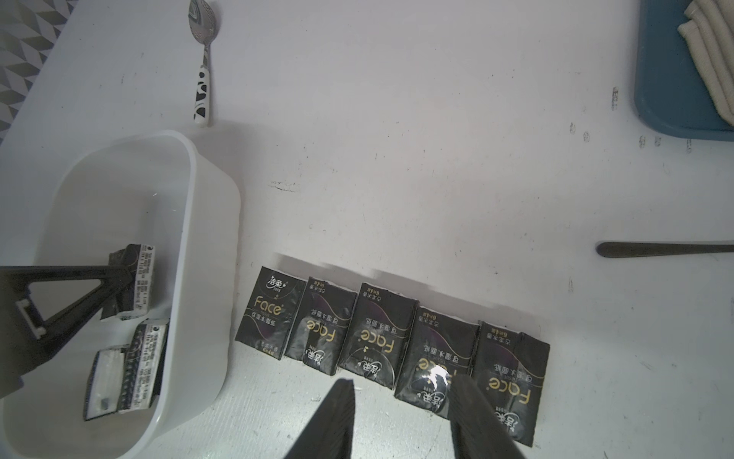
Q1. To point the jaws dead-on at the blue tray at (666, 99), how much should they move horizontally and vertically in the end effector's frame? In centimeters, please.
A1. Right by 21.3 centimeters and up by 8.9 centimeters.

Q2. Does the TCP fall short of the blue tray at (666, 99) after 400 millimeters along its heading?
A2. No.

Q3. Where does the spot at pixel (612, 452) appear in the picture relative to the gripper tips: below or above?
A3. Below.

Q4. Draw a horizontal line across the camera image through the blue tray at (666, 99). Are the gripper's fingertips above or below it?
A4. Below.

